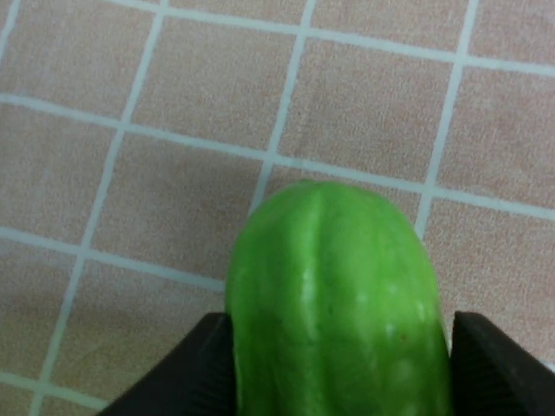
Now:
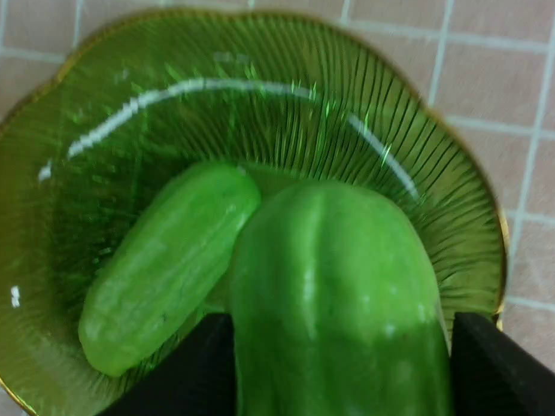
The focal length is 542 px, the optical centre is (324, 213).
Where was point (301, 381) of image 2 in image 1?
moved
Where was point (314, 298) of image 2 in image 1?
moved
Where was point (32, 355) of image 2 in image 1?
out of view
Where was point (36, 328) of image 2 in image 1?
out of view
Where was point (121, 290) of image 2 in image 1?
out of view
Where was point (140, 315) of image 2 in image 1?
out of view
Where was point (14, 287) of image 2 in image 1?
out of view
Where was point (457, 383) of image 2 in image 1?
on the gripper
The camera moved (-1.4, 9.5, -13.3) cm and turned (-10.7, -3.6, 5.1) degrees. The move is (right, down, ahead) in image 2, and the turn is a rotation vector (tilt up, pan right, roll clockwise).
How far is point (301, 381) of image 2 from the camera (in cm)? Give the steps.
In image 1: it moved, so can't triangulate
Depth by eye ≈ 10.0 cm
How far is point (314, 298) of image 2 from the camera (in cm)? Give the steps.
In image 1: it moved, so can't triangulate
Depth by eye ≈ 10.4 cm
